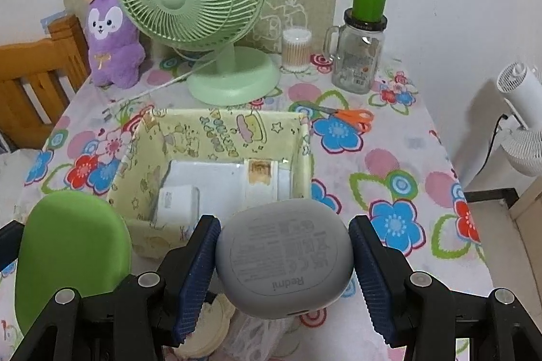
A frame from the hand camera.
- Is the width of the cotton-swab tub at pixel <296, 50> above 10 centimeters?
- no
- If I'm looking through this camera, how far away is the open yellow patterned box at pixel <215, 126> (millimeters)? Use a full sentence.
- The open yellow patterned box at pixel <215, 126> appears at a camera distance of 347 millimeters.
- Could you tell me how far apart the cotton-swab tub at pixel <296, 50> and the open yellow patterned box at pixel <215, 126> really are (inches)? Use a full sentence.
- Between the cotton-swab tub at pixel <296, 50> and the open yellow patterned box at pixel <215, 126>, the distance is 10.2 inches.
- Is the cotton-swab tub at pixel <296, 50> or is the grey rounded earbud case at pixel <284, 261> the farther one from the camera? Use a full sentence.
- Looking at the cotton-swab tub at pixel <296, 50> and the grey rounded earbud case at pixel <284, 261>, the one further back is the cotton-swab tub.
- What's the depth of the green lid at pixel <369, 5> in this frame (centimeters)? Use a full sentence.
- The green lid at pixel <369, 5> has a depth from the camera of 40.3 centimeters.
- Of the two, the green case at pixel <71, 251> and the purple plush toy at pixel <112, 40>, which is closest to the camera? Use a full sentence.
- Of the green case at pixel <71, 251> and the purple plush toy at pixel <112, 40>, the one in front from the camera's view is the green case.
